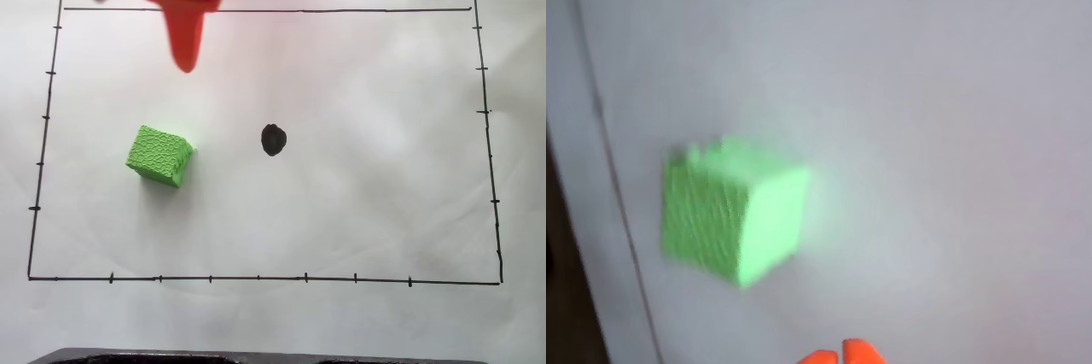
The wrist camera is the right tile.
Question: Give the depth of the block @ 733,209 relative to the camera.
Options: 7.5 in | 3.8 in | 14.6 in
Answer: 3.8 in

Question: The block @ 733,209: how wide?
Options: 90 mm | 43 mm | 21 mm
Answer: 43 mm

